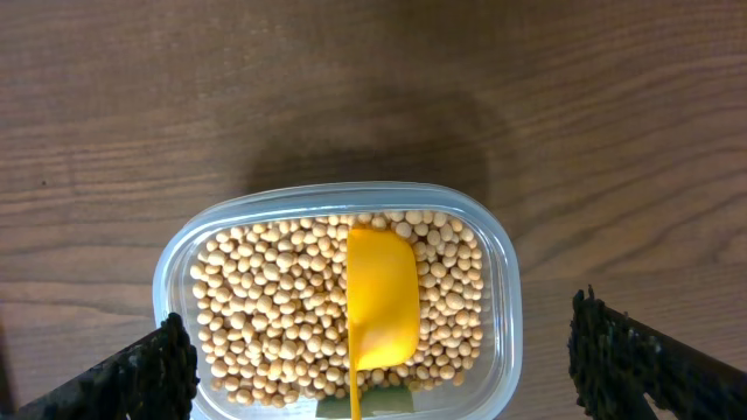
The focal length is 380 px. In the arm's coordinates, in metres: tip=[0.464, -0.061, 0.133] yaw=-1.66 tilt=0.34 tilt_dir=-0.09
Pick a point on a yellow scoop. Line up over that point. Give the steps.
Yellow scoop: at (382, 273)
Spot straight below the gripper: (370, 274)
Offset right in the image ~ 0.005 m
Offset up in the image ~ 0.000 m
Image right, in the arm's axes = (cos(yaw), sin(yaw)) = (cos(-1.66), sin(-1.66)) = (-0.089, -0.996)
Image up, in the arm's axes = (-sin(yaw), cos(yaw)) = (0.996, -0.089)
Move = offset right * image right + offset up * image up = 0.005 * (-0.089, -0.996) + 0.000 * (0.996, -0.089) = (0.000, -0.005) m
Target = tip + move = (0.464, -0.061) + (0.000, -0.005) = (0.464, -0.066) m
Distance to move = sqrt(0.000**2 + (-0.005)**2) = 0.005 m
Lined up to begin with (within 0.02 m)? 0.005 < 0.02, so yes
